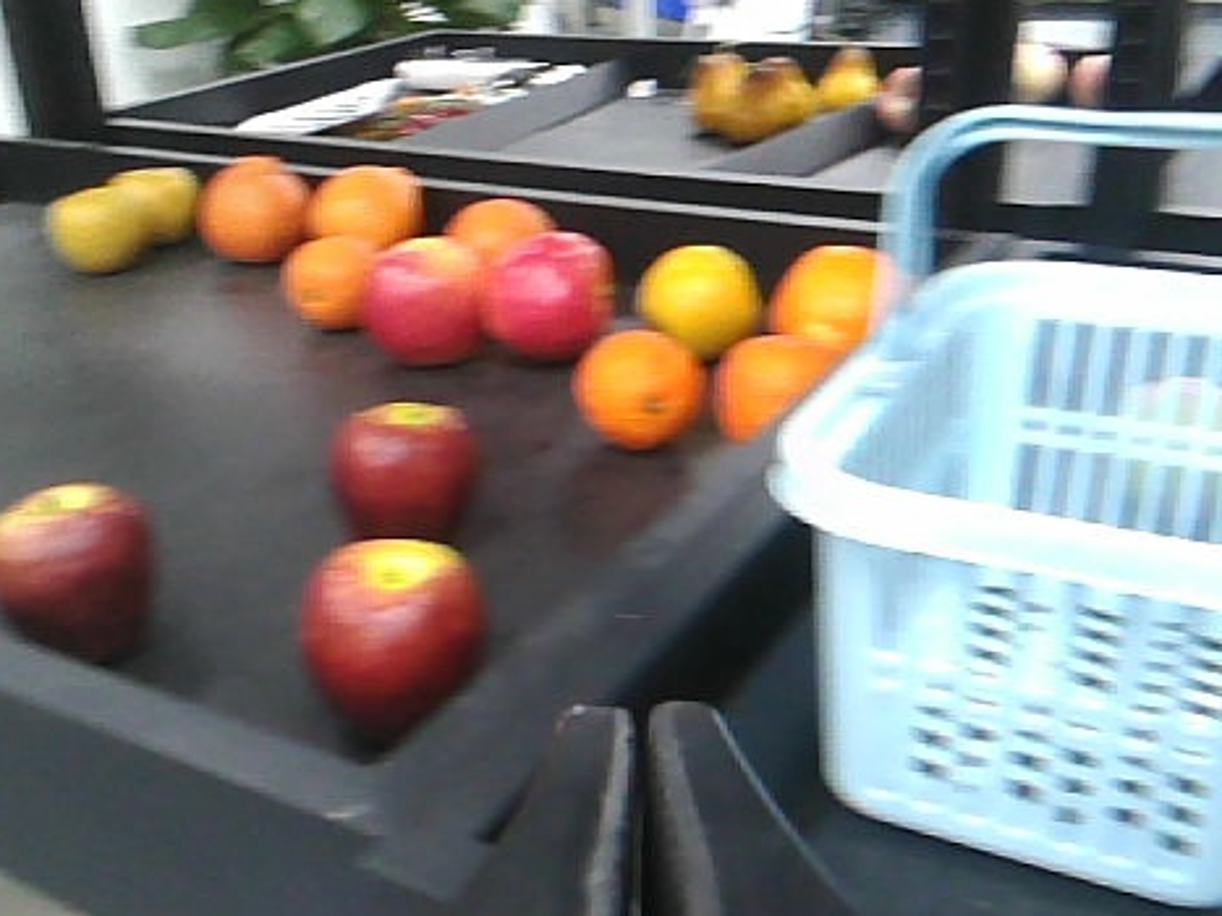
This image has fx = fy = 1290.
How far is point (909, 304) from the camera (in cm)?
56.0
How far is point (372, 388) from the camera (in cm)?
94.0
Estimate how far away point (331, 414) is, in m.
0.902
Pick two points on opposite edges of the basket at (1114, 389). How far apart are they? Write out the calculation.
True size ≈ 26.9 cm
Edge pixels: (1081, 878), (1133, 113)
Apparent size = √((1133 − 1081)² + (878 − 113)²) = 767 px
